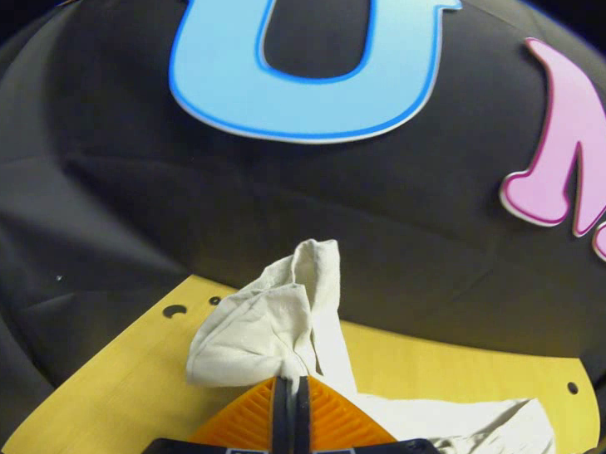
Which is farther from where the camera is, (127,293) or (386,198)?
(127,293)

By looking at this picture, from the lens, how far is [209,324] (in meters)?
0.15

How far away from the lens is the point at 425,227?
0.932 feet

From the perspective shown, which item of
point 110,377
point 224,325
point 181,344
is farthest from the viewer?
point 181,344

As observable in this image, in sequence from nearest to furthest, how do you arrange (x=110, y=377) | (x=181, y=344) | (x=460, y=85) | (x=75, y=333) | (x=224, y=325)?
(x=224, y=325) → (x=460, y=85) → (x=110, y=377) → (x=181, y=344) → (x=75, y=333)

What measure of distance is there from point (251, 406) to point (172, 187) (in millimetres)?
340

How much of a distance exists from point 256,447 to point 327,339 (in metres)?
0.10

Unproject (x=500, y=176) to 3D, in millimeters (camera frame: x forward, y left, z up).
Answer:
(222, -209, 70)

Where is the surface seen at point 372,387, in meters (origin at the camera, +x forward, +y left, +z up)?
(0.315, -0.107, -0.263)

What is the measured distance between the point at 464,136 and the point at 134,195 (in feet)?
1.51

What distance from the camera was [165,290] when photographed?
1.608 feet

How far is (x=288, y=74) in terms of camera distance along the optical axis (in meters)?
0.22

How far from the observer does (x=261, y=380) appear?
0.12 metres

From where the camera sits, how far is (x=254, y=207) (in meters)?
0.33

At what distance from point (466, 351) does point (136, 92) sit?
2.400 ft

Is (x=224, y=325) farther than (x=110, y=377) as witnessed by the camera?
No

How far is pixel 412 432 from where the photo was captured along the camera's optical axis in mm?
222

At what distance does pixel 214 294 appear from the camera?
47.0 cm

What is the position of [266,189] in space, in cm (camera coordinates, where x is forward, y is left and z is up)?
(30.9, 4.3, 5.1)

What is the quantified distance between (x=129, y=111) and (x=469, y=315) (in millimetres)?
613

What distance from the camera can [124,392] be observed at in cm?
21.9

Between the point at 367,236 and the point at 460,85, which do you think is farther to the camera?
the point at 367,236

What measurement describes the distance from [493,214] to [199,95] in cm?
35.4
